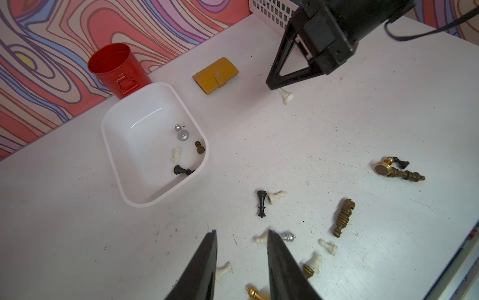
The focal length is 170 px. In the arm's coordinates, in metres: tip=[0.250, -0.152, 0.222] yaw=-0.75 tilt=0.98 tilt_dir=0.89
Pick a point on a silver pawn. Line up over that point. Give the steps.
Silver pawn: pixel (181, 134)
Where the gripper would land: (253, 245)
Error right in the picture ~ -0.151 m
Error up in the picture ~ 0.205 m
Picture right, in the arm's axes = (cos(yaw), sin(yaw)) = (cos(-0.75), sin(-0.75)) = (0.732, -0.682)
Picture up, in the arm's axes = (-sin(yaw), cos(yaw)) = (0.682, 0.732)
Move = error right * picture right + error up * picture up = -0.151 * (0.732, -0.682) + 0.205 * (0.682, 0.732) = (0.029, 0.253) m
Target = tip + move = (0.250, -0.152) + (0.029, 0.253) = (0.279, 0.101) m
Length of the move = sqrt(0.029**2 + 0.253**2) = 0.255 m
Lined up already (within 0.02 m)? 0.255 >= 0.02, so no
